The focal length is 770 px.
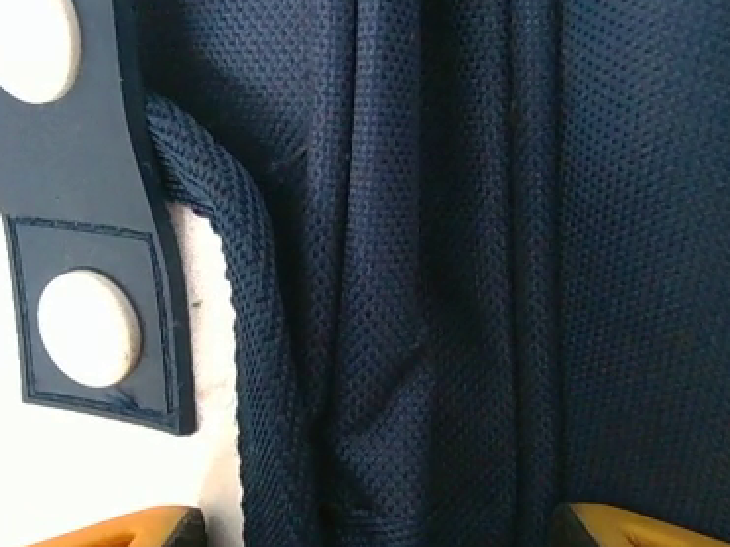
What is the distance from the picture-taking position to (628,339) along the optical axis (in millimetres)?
79

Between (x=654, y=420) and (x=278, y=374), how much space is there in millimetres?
40

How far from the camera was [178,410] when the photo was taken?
88 millimetres

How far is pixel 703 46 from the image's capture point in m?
0.07

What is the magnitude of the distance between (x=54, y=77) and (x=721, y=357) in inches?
2.93

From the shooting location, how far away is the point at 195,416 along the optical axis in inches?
3.53

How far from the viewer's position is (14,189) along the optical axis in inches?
3.50

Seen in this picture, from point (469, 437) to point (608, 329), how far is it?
0.064 ft

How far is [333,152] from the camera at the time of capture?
0.07 m

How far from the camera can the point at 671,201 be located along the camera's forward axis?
73 millimetres

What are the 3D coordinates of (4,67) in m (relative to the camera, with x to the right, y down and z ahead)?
(-0.039, -0.022, 0.083)

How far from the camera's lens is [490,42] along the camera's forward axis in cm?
7.3

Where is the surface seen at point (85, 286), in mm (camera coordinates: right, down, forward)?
(-32, 1, 88)

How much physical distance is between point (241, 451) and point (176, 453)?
0.041 feet

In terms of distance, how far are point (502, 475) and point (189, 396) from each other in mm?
37

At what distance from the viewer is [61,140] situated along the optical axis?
84 millimetres

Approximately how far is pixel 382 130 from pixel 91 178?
0.03m

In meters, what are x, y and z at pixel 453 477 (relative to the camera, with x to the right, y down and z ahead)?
(0.010, 0.023, 0.087)
